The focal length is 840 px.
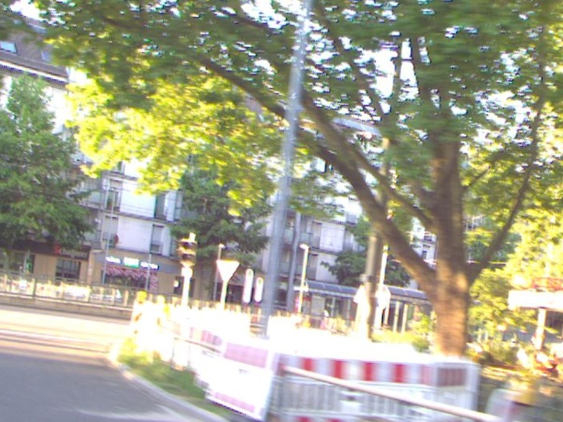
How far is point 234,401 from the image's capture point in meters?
11.7

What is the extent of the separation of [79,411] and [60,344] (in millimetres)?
10684

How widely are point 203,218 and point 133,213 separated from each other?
262 inches

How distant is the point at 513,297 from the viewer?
3105 centimetres

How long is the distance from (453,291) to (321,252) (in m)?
56.5

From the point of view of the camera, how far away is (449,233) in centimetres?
2000

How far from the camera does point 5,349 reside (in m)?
17.6

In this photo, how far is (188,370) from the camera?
14801 mm

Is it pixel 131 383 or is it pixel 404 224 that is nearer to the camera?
pixel 131 383

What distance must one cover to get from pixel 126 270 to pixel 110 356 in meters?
47.8

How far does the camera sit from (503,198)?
84.9 feet

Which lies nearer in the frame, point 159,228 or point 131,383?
point 131,383

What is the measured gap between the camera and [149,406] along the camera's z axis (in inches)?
472

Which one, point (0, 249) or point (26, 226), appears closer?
point (26, 226)

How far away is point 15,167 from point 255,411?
162ft

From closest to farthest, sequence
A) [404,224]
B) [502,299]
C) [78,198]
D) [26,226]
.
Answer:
1. [404,224]
2. [502,299]
3. [26,226]
4. [78,198]

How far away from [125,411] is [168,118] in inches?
593

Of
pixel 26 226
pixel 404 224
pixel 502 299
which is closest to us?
pixel 404 224

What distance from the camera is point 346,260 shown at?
7264 cm

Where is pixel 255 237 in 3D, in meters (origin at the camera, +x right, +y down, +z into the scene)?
(-1.94, 1.96, 64.85)

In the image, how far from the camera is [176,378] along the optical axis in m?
14.3

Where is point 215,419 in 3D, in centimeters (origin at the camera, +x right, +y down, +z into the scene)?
(-86, 264, 1094)

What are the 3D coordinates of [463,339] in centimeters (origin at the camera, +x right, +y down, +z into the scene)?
(442, 299, 2001)
